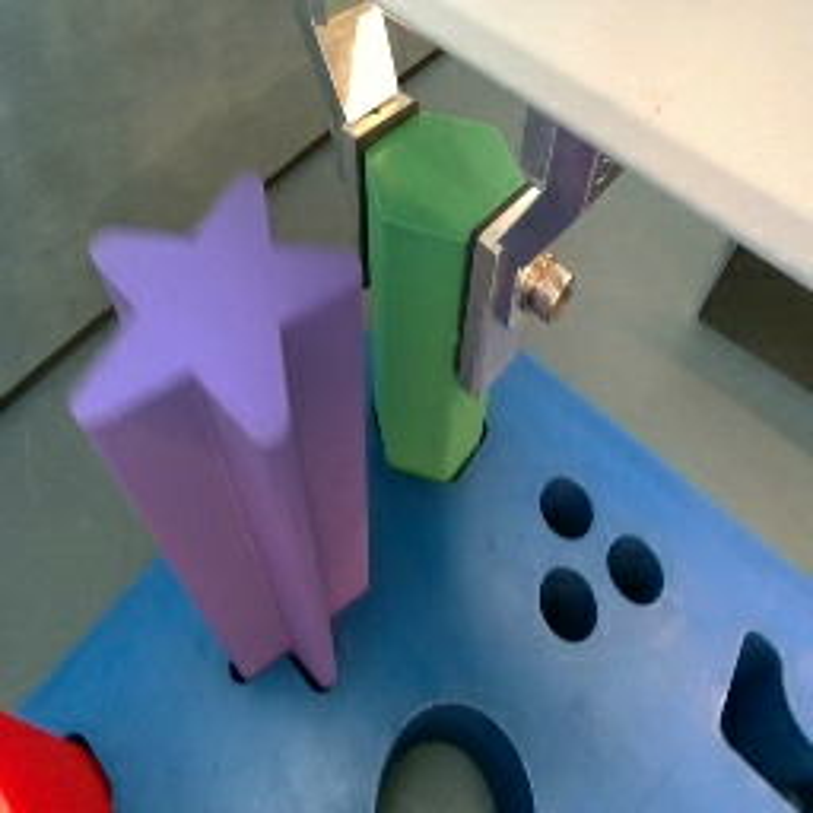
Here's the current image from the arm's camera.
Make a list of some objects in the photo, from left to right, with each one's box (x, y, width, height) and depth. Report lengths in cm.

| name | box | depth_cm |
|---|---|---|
| blue board with holes | [22, 359, 791, 454] | 17.8 |
| purple star prism | [73, 175, 295, 511] | 7.0 |

